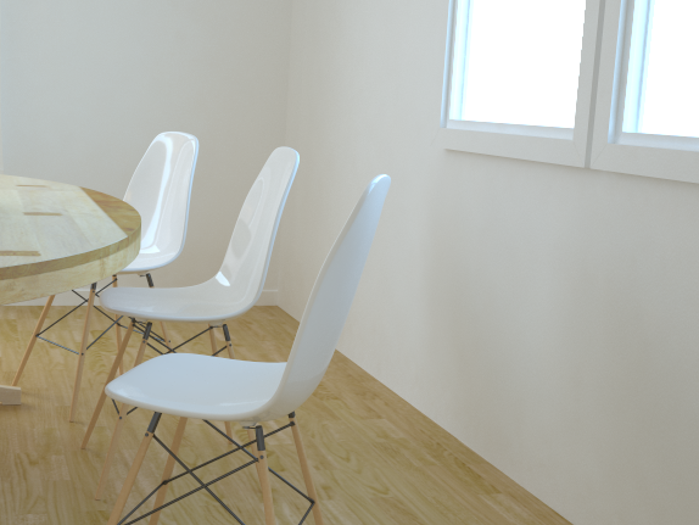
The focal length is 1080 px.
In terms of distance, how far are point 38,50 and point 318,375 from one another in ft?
11.1

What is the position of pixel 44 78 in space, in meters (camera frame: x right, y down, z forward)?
(-1.41, -0.85, 4.89)

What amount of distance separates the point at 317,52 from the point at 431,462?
2.28 metres

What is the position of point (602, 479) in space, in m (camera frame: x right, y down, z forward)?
(0.61, 0.52, 2.68)

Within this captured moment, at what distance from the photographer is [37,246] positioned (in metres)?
2.02

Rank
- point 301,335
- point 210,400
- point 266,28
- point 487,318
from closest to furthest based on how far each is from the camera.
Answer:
point 301,335, point 210,400, point 487,318, point 266,28

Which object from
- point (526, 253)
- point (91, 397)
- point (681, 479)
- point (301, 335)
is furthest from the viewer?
point (91, 397)

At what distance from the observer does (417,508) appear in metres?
2.82

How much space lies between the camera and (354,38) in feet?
14.3

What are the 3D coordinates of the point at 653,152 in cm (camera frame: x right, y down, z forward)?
(66, -24, 241)

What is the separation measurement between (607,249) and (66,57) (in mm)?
3095

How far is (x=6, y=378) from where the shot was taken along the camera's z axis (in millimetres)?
3745

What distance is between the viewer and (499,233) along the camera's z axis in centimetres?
318

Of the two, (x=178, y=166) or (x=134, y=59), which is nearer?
(x=178, y=166)

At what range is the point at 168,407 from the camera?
191 cm

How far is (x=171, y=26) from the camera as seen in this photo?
5.04 m

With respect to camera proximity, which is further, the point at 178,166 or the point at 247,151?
the point at 247,151

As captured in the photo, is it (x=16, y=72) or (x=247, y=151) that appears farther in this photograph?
(x=247, y=151)

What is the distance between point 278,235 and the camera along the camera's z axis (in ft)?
17.7

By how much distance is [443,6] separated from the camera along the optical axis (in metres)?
3.45

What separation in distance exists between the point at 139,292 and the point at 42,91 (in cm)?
224

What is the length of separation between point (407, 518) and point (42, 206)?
1220 mm

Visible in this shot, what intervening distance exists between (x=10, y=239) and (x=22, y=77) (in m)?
2.99
